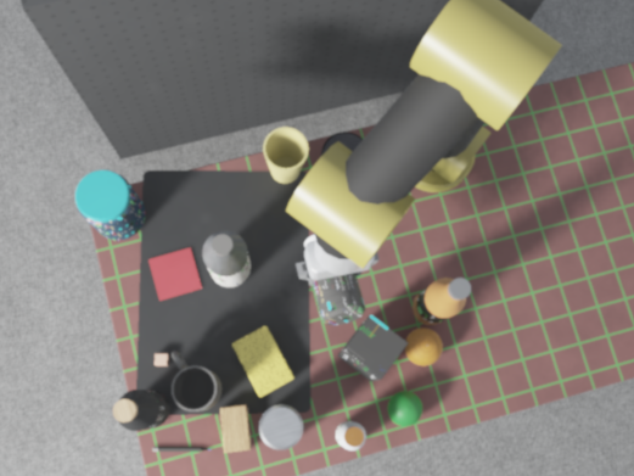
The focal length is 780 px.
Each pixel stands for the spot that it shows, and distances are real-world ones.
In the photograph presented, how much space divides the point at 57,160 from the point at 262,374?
1094mm

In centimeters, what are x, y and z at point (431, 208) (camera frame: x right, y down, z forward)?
(20.1, -5.1, 136.9)

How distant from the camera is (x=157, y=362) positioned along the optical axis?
1271mm

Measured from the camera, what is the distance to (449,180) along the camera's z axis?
1.29 meters

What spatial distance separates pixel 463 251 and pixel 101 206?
609 millimetres

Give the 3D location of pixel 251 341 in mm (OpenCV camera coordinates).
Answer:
(-108, 169, 1276)

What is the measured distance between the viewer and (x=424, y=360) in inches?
49.82

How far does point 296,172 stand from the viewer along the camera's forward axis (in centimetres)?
129.6

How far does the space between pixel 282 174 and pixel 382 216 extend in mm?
447

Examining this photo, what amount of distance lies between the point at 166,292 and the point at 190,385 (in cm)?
16.0

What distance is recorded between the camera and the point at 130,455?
1.93m

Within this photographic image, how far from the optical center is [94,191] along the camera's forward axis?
1.20 m

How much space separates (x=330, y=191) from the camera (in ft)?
2.87

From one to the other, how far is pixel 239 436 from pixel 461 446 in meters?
0.91

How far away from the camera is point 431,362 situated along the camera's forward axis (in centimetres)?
127.1

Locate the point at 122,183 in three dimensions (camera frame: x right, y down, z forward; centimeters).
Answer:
(-30.0, -8.4, 120.8)

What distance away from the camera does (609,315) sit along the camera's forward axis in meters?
1.34
